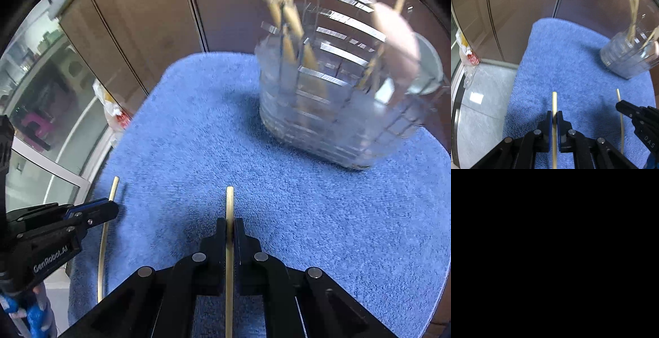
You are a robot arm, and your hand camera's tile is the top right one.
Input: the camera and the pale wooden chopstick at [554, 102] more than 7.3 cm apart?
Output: Yes
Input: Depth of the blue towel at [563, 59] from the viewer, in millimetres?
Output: It's 194 mm away.
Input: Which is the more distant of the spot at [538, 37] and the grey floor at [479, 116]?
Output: It's the grey floor at [479, 116].
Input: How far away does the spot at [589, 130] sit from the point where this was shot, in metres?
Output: Roughly 0.152 m.
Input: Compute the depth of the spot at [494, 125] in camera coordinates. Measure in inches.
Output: Roughly 18.6 in from the viewpoint.
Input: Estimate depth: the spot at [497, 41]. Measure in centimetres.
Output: The depth is 37.2 cm.
